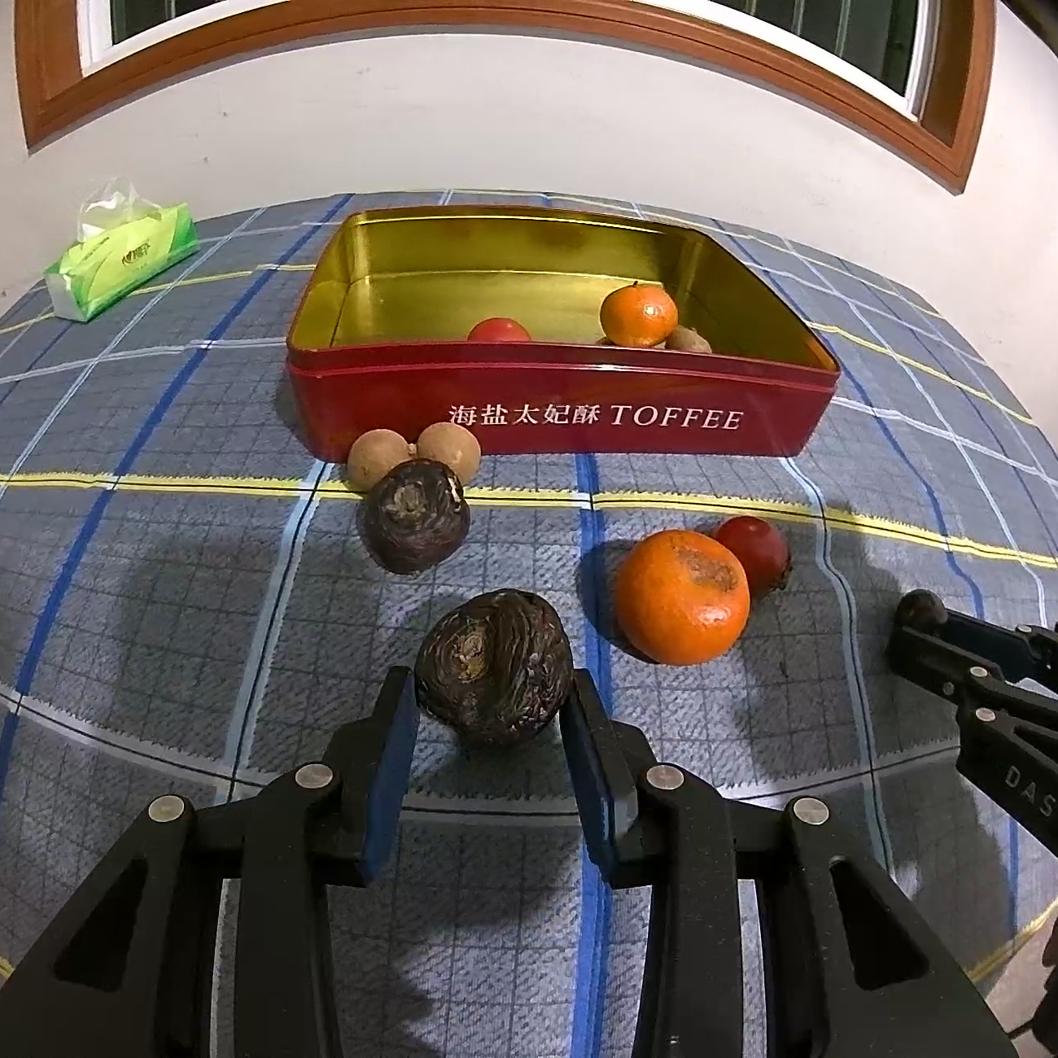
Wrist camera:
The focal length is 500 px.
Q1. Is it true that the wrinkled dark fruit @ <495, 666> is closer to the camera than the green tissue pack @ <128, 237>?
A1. yes

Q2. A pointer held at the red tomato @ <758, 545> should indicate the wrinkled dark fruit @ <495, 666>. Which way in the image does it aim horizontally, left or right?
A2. left

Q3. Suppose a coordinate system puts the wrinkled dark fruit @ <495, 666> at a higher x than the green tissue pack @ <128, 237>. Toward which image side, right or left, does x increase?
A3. right

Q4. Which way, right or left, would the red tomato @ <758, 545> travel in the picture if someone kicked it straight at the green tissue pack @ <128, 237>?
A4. left

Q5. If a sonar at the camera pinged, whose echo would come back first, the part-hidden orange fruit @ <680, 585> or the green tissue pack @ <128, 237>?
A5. the part-hidden orange fruit

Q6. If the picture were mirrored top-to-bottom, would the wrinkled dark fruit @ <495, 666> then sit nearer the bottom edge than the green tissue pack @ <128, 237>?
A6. no

